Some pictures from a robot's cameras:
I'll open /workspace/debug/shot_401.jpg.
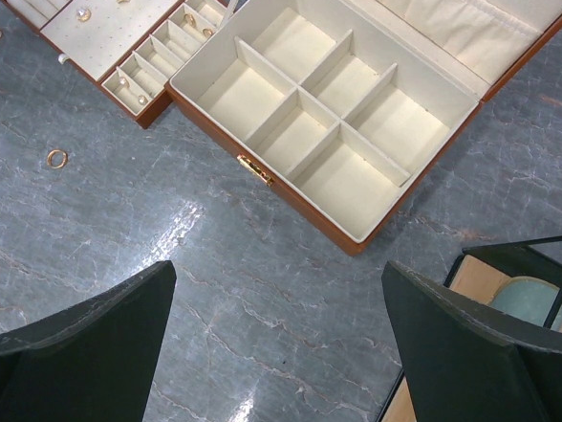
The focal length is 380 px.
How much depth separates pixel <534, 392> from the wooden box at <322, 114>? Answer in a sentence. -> The additional distance from the camera to the wooden box at <322, 114>, beyond pixel <534, 392>, is 30.1 cm.
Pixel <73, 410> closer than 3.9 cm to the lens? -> No
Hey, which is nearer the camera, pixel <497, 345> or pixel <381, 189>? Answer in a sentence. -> Depth-wise, of pixel <497, 345> and pixel <381, 189>, the nearer is pixel <497, 345>.
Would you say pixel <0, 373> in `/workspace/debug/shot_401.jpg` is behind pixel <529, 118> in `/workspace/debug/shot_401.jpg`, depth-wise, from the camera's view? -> No
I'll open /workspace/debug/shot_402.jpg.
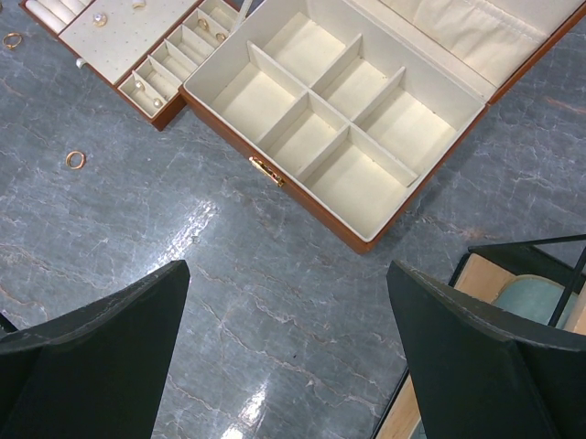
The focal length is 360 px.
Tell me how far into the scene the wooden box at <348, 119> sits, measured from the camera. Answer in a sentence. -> The wooden box at <348, 119> sits 37.7 cm from the camera.
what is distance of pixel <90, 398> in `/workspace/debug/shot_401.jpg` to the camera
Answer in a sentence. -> Seen from the camera, pixel <90, 398> in `/workspace/debug/shot_401.jpg` lies at a depth of 8.5 cm.
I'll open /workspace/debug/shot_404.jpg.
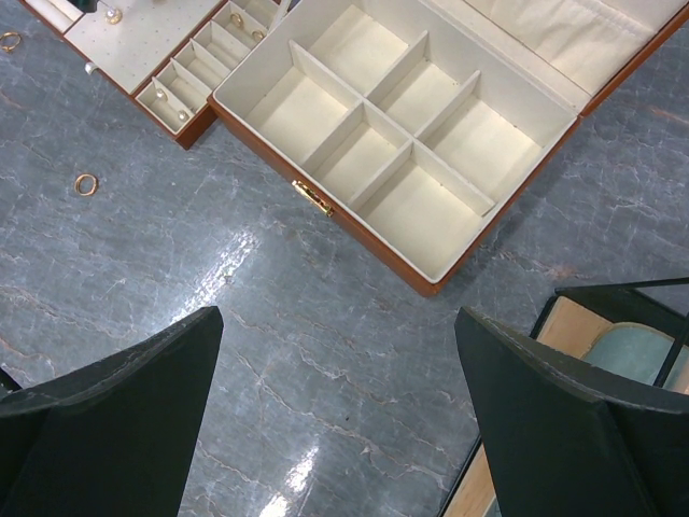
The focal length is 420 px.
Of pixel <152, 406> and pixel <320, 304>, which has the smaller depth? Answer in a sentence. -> Pixel <152, 406> and pixel <320, 304> differ in depth, and the closer of them is pixel <152, 406>.
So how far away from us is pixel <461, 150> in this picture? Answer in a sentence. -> The range from the camera to pixel <461, 150> is 36.5 cm.
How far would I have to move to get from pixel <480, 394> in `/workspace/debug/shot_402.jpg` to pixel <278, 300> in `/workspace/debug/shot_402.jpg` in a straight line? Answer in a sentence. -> distance from pixel <480, 394> in `/workspace/debug/shot_402.jpg` to pixel <278, 300> in `/workspace/debug/shot_402.jpg` is roughly 28.7 cm
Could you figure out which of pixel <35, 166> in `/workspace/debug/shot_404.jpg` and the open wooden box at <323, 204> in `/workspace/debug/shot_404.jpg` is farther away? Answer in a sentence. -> Comparing how far pixel <35, 166> in `/workspace/debug/shot_404.jpg` and the open wooden box at <323, 204> in `/workspace/debug/shot_404.jpg` are from the camera, the farther is pixel <35, 166> in `/workspace/debug/shot_404.jpg`.
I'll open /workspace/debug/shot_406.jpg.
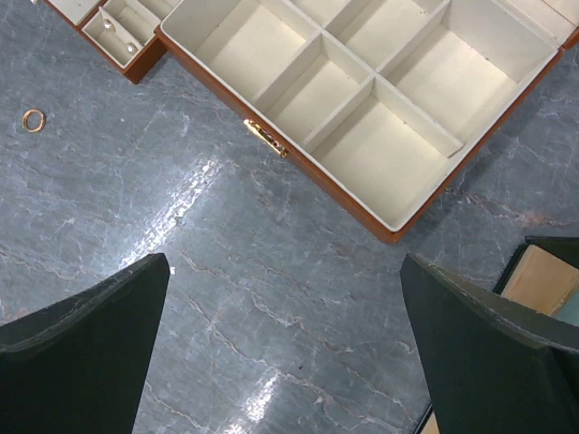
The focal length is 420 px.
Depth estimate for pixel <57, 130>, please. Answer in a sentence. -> From where the picture was taken, pixel <57, 130> is about 36.2 cm away.
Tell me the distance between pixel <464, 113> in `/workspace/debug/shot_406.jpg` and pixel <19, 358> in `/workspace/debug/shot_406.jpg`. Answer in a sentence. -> A straight line from pixel <464, 113> in `/workspace/debug/shot_406.jpg` to pixel <19, 358> in `/workspace/debug/shot_406.jpg` would be 33.5 cm long.
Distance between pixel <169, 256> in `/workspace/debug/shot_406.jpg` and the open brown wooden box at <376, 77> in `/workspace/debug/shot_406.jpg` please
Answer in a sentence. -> The distance of pixel <169, 256> in `/workspace/debug/shot_406.jpg` from the open brown wooden box at <376, 77> in `/workspace/debug/shot_406.jpg` is about 21.6 cm.
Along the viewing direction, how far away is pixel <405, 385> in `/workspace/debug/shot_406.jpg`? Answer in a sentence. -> Judging by eye, pixel <405, 385> in `/workspace/debug/shot_406.jpg` is 32.6 cm from the camera.
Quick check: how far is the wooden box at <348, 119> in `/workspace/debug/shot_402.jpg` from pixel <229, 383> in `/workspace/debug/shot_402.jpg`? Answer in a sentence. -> As the crow flies, the wooden box at <348, 119> in `/workspace/debug/shot_402.jpg` to pixel <229, 383> in `/workspace/debug/shot_402.jpg` is 29.3 cm.
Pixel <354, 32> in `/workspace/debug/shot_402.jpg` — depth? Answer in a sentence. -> Judging by eye, pixel <354, 32> in `/workspace/debug/shot_402.jpg` is 36.1 cm from the camera.
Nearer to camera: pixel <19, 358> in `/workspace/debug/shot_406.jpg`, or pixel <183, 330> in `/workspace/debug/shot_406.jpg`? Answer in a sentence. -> Out of pixel <19, 358> in `/workspace/debug/shot_406.jpg` and pixel <183, 330> in `/workspace/debug/shot_406.jpg`, closest to the camera is pixel <19, 358> in `/workspace/debug/shot_406.jpg`.
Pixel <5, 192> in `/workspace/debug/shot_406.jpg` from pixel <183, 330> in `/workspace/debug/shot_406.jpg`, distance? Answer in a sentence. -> A straight line from pixel <5, 192> in `/workspace/debug/shot_406.jpg` to pixel <183, 330> in `/workspace/debug/shot_406.jpg` would be 19.9 cm long.
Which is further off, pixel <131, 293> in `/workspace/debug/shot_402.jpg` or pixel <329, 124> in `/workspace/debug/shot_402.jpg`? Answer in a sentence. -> Comparing pixel <131, 293> in `/workspace/debug/shot_402.jpg` with pixel <329, 124> in `/workspace/debug/shot_402.jpg`, the object at greater depth is pixel <329, 124> in `/workspace/debug/shot_402.jpg`.
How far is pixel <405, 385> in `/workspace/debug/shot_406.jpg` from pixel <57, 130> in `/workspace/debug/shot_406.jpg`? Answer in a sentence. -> From pixel <405, 385> in `/workspace/debug/shot_406.jpg` to pixel <57, 130> in `/workspace/debug/shot_406.jpg` it is 36.0 cm.
